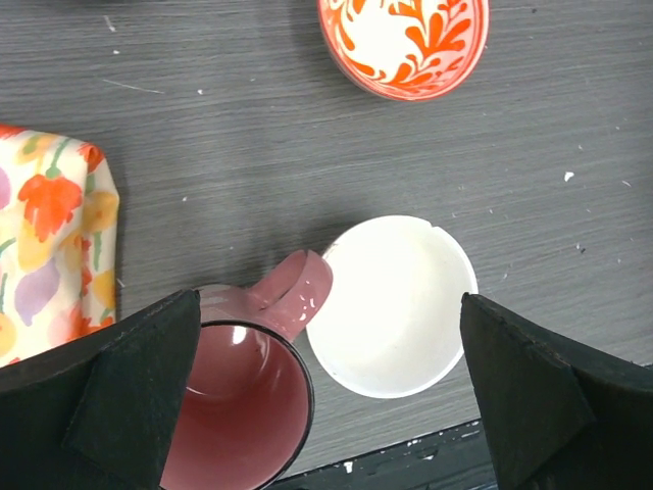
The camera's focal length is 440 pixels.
the spot at (x=646, y=152) observed depth:
39 centimeters
the spot at (x=390, y=292) observed depth:
32 centimeters
the spot at (x=143, y=323) observed depth:
11 centimeters
the spot at (x=340, y=109) observed depth:
32 centimeters
the spot at (x=390, y=201) observed depth:
34 centimeters
the spot at (x=452, y=402) observed depth:
36 centimeters
measured distance the spot at (x=103, y=162) to the spot at (x=340, y=109):
16 centimeters
